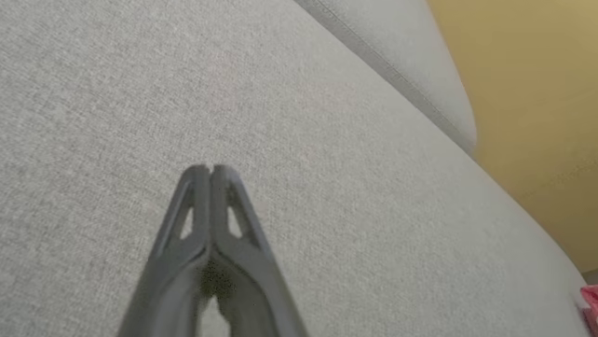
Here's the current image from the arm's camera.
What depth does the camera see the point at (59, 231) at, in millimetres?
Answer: It's about 145 millimetres away.
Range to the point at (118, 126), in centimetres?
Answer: Maybe 18.2 centimetres.
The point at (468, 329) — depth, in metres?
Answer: 0.325 metres or so.
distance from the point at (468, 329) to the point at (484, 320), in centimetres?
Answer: approx 3.0 centimetres
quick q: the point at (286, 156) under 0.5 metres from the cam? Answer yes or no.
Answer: Yes.
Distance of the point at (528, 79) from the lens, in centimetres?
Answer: 96.5 centimetres from the camera.
